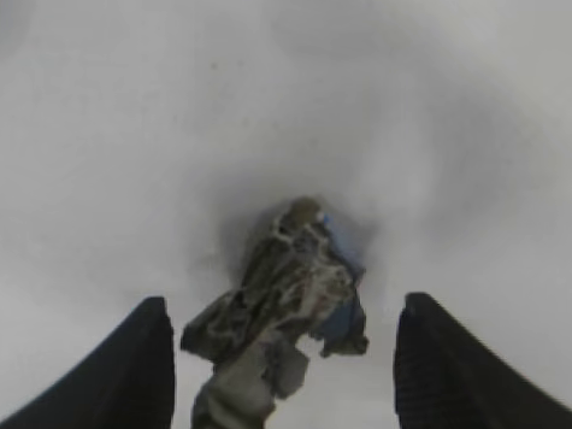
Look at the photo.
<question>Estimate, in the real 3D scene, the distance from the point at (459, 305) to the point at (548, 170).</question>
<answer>Roughly 3.7 centimetres.</answer>
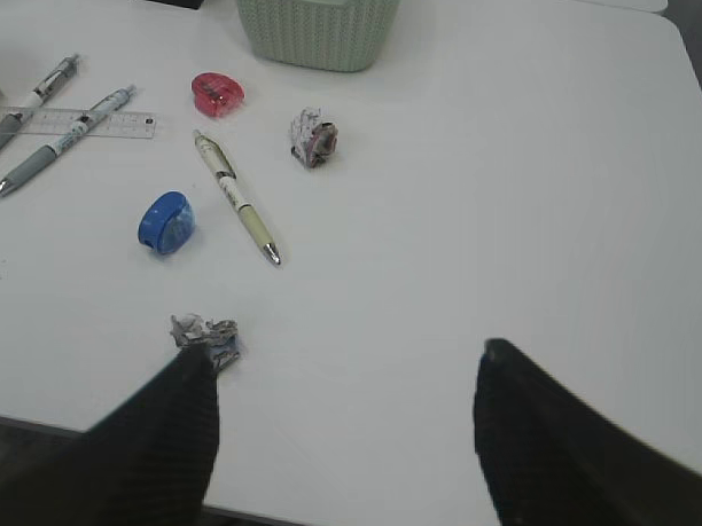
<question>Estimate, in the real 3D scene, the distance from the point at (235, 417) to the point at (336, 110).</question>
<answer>Roughly 28.4 centimetres.</answer>
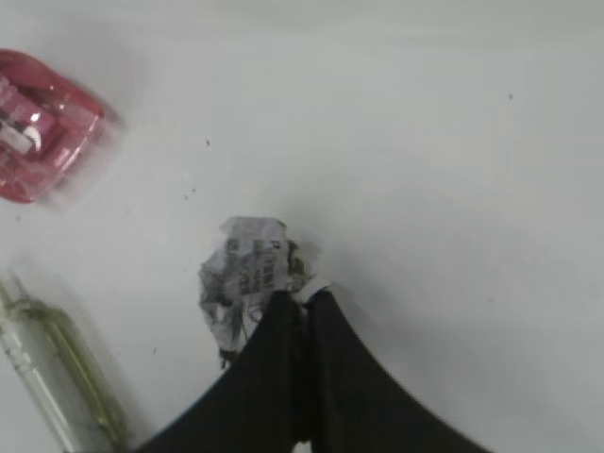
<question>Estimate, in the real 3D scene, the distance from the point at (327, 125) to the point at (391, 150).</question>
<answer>Roughly 2.0 centimetres.</answer>
